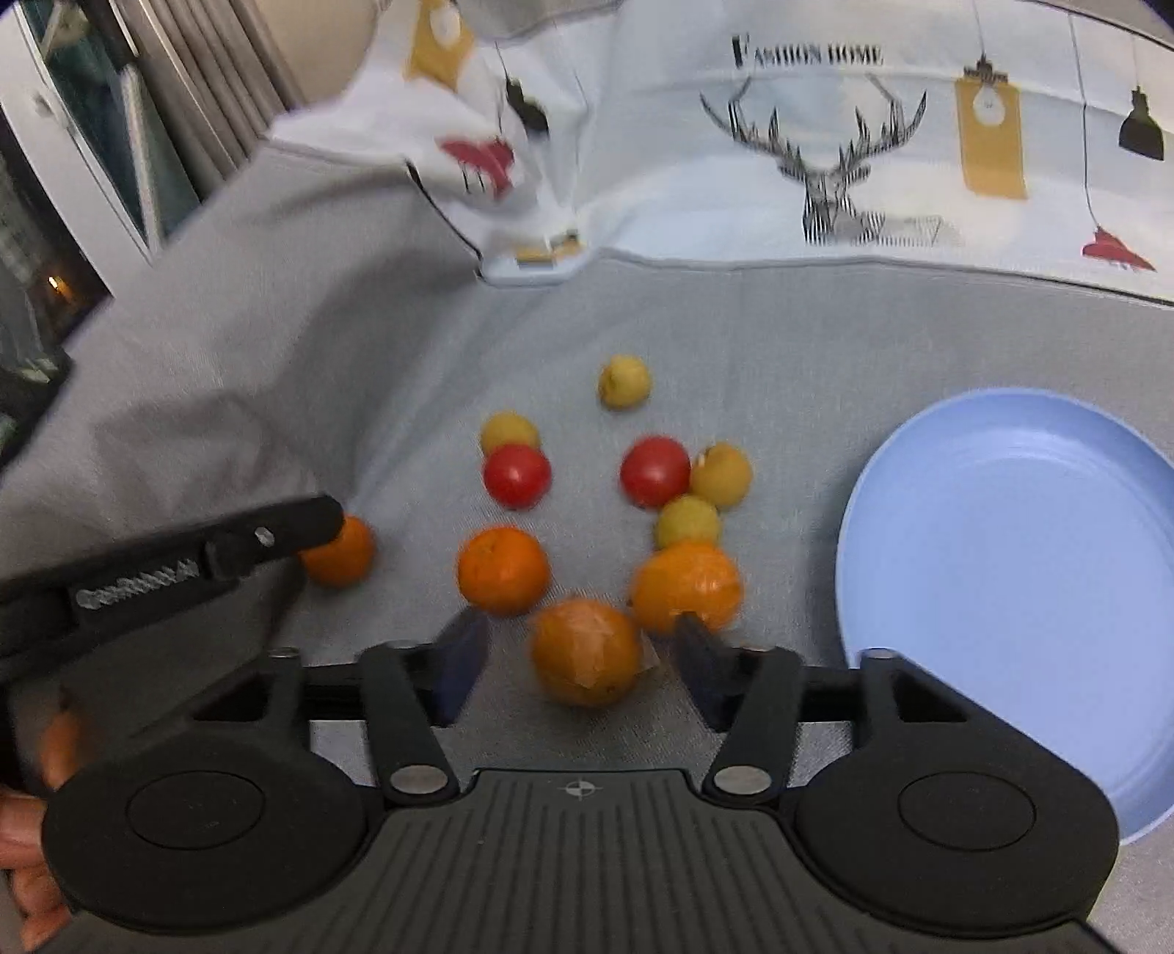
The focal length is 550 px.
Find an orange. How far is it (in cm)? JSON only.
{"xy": [503, 571], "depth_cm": 21.6}
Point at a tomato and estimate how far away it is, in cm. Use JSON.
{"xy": [654, 472], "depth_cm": 23.2}
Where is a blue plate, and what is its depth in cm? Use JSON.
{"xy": [1009, 528], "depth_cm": 18.0}
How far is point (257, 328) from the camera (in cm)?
23.0
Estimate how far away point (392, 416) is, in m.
0.341
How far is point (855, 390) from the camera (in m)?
0.252
